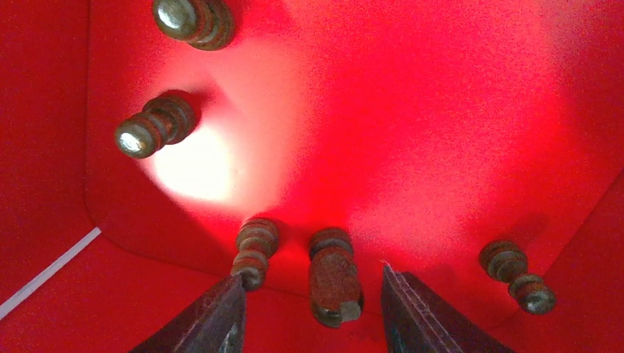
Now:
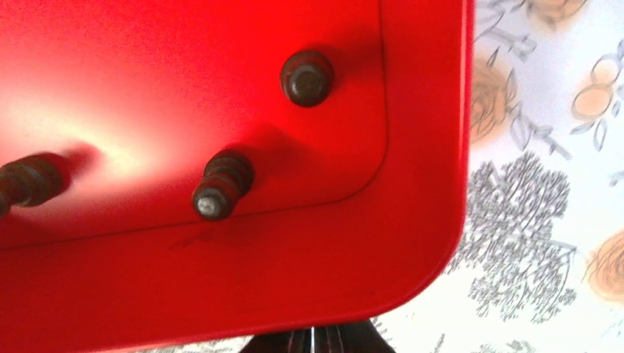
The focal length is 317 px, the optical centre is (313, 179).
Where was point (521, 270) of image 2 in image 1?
out of view
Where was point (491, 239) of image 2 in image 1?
out of view
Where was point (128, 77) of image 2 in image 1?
[410, 176]
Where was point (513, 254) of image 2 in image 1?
out of view
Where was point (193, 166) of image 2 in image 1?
[415, 253]
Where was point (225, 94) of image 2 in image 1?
[474, 215]
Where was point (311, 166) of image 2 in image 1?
[501, 283]
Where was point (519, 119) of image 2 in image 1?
out of view
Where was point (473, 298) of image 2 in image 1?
out of view
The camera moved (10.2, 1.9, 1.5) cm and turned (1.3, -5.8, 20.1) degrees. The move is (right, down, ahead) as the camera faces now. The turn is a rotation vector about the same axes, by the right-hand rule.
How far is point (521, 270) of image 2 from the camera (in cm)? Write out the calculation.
Match in image 1: out of view, so can't triangulate
Depth by eye ≈ 13.0 cm
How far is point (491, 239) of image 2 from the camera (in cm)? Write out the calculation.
Match in image 1: out of view, so can't triangulate
Depth by eye ≈ 12.4 cm
